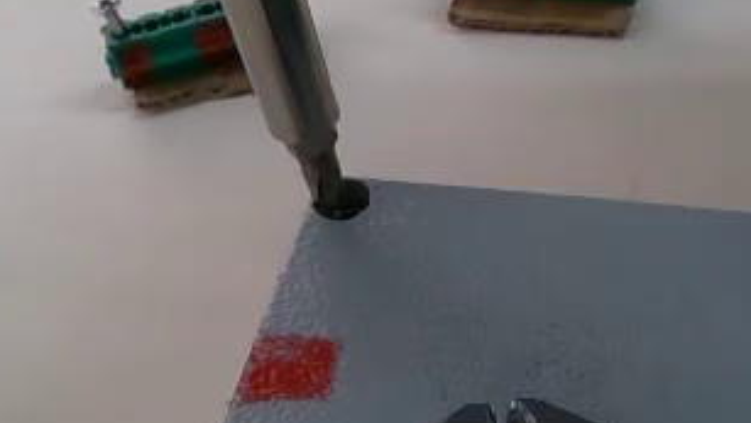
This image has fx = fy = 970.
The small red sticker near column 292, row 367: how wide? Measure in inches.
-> 0.4 in
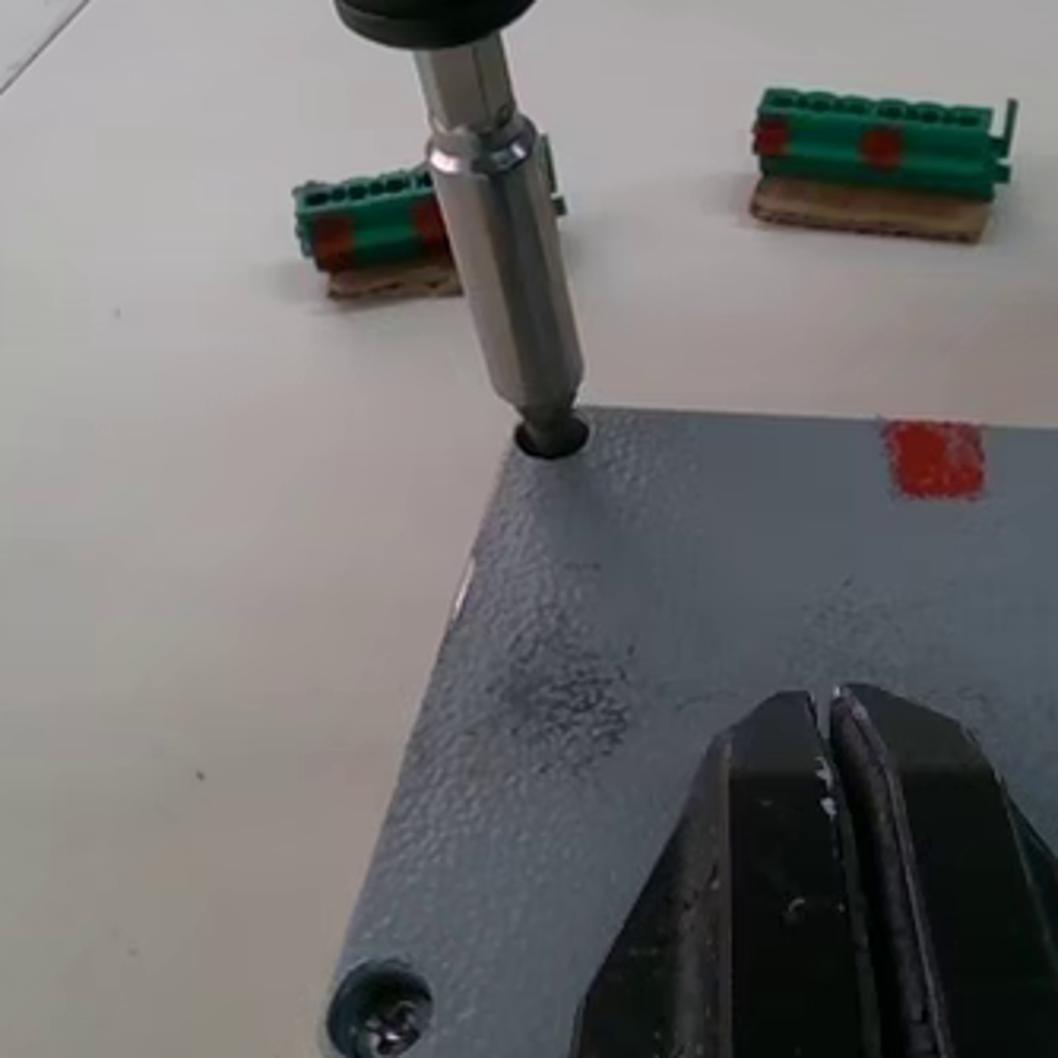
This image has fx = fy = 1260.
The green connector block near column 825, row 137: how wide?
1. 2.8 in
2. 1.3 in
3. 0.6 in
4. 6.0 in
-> 3
